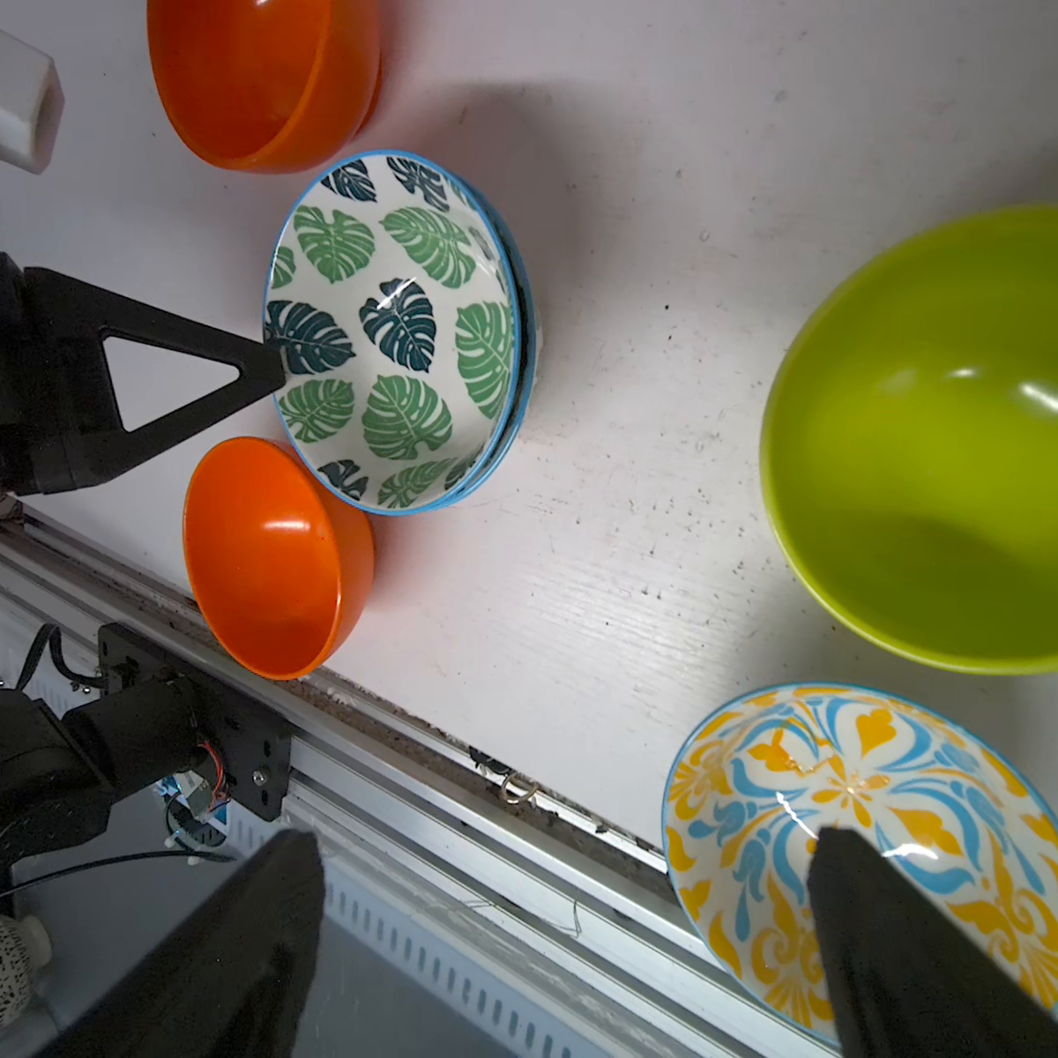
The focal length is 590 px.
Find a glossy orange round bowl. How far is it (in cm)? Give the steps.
Location: (265, 71)
Opposite edges: (156, 85), (376, 85)
Apparent span = 376 − 156 = 220 px
True span ≈ 9.5 cm
Distance from the camera = focal length × true span ÷ apparent span = 590 × 9.5 ÷ 220 = 25.5 cm
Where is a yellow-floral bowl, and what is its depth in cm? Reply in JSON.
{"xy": [806, 758], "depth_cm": 23.4}
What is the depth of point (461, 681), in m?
0.312
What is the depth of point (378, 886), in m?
0.359
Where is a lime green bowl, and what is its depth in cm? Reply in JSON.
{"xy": [1030, 420], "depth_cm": 18.3}
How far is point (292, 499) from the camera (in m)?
0.310
